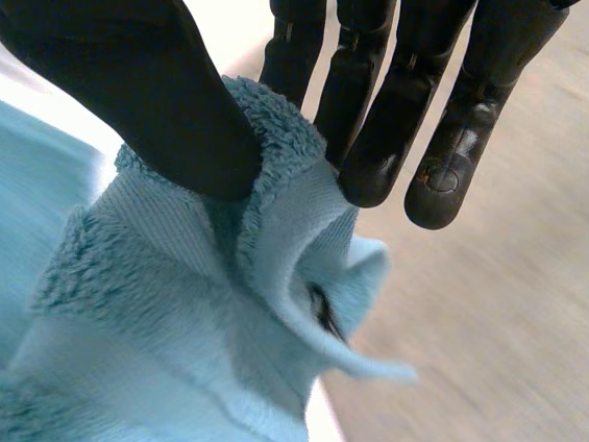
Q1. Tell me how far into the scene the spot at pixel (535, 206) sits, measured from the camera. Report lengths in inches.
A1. 19.6 in.

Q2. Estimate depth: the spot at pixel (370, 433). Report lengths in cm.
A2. 51.3 cm.

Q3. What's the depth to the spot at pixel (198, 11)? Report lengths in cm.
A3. 73.1 cm.

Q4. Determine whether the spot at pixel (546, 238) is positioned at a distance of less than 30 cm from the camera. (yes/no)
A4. No.

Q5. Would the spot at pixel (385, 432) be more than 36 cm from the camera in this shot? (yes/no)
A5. Yes.

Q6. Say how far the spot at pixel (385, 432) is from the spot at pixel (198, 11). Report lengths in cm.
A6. 73.2 cm.

